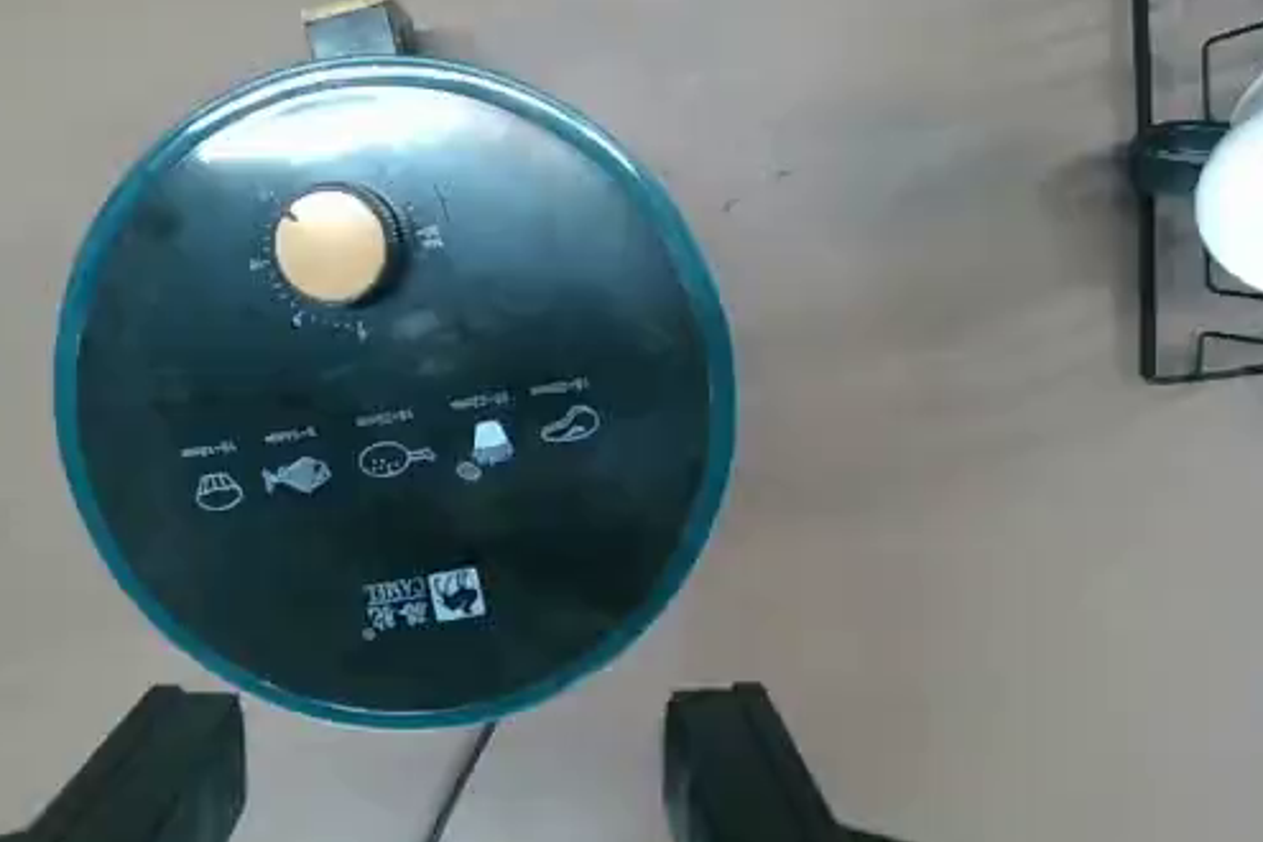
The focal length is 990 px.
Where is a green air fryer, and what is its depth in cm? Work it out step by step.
Location: (394, 386)
Endpoints: (150, 147), (637, 635)
Apparent span = √((637 - 150)² + (635 - 147)²) = 689 px
True span ≈ 20.9 cm
Distance from the camera = focal length × true span / apparent span = 990 × 20.9 / 689 = 30.0 cm
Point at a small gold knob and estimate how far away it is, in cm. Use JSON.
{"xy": [332, 246], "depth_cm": 27.1}
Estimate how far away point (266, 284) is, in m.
0.293
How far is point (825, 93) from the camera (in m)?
0.525
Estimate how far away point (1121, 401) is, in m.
0.548
